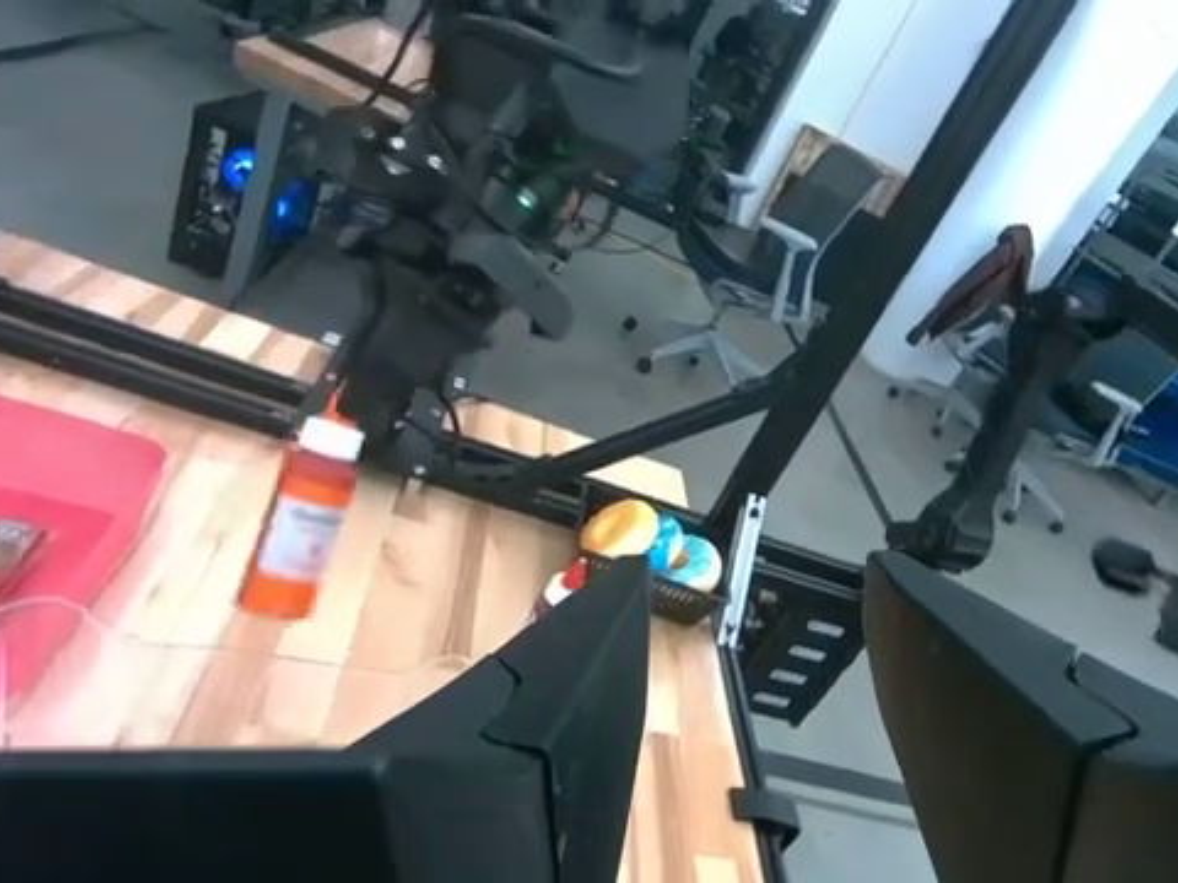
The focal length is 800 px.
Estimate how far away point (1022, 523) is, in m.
4.01
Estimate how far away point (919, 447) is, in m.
4.21
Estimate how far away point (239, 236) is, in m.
1.94
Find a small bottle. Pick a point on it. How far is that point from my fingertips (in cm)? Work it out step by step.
Where the fingertips would meet: pixel (768, 589), depth ~ 11.0 cm
Small bottle: pixel (315, 486), depth ~ 37.3 cm
Ahead = object depth - fingertip depth = 37.3 - 11.0 = 26.3 cm
Right of the fingertips ~ -18.9 cm
Down from the fingertips ~ -0.2 cm
Distance = sqrt(ahead**2 + right**2 + down**2) = sqrt(26.3**2 + (-18.9)**2 + (-0.2)**2) = 32.4 cm
